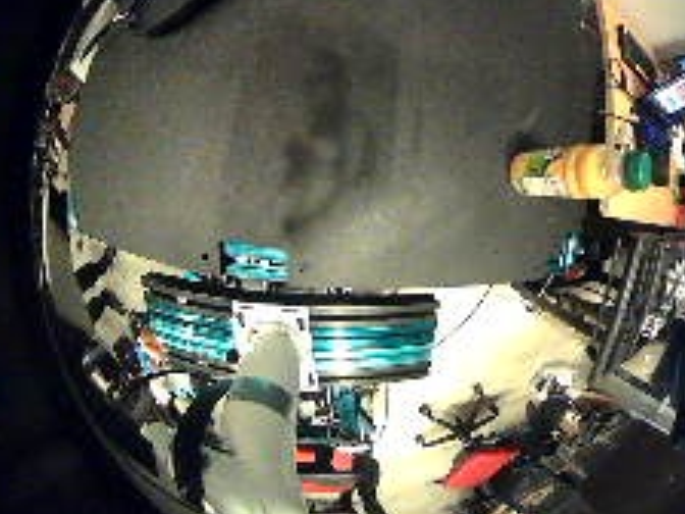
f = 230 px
**What's the depth to the dark grey table @ [417, 56] (cm)? Return JSON.**
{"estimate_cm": 23.4}

**how far between the spot at pixel [503, 371] and the spot at pixel [466, 362]
I need it in cm. Return JSON.**
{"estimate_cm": 41.6}

**If you stretched a string from the spot at pixel [325, 322] straight to the dark grey table @ [417, 56], how long would it be (cm)? Return JSON.**
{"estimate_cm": 46.9}

**Please identify which of the spot at pixel [503, 371] and the spot at pixel [325, 322] is nearest the camera. Return JSON.**
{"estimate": "spot at pixel [325, 322]"}

**Is the spot at pixel [423, 246] farther from the camera than the spot at pixel [466, 362], or is it the other way around? Return JSON.**
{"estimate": "spot at pixel [466, 362]"}

**Depth-wise, which is further back, the spot at pixel [392, 185] or the spot at pixel [448, 304]? Return JSON.**
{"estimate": "spot at pixel [448, 304]"}

**please estimate depth for the spot at pixel [619, 136]
I need it in cm. Return JSON.**
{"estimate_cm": 22.4}

